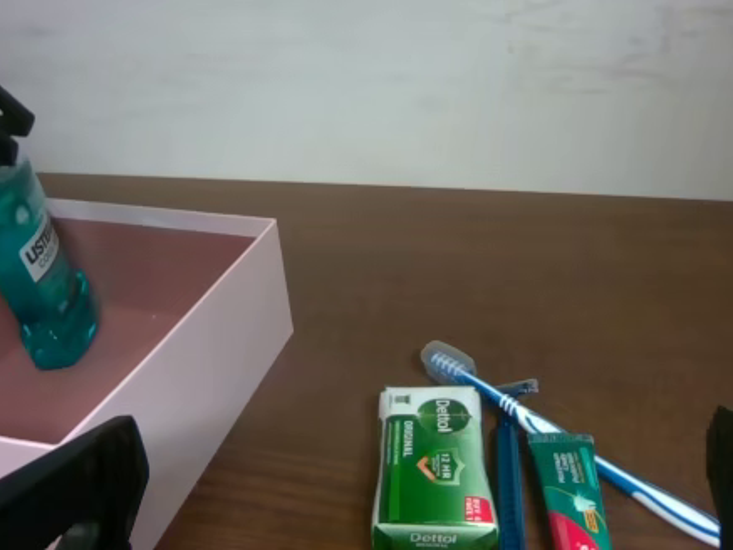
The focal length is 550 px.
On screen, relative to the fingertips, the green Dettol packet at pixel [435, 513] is lower.
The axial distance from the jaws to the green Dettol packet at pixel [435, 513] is 0.095 m.
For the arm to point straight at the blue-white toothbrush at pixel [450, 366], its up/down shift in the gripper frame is 0.134 m down.
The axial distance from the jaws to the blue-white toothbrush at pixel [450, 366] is 0.201 m.
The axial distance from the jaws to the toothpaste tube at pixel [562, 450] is 0.140 m.
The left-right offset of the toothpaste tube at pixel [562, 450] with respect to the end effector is 0.080 m right.
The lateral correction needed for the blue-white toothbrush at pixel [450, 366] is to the right.
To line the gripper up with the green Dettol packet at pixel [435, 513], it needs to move 0.012 m right.
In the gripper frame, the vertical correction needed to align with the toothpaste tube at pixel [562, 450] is 0.141 m down.
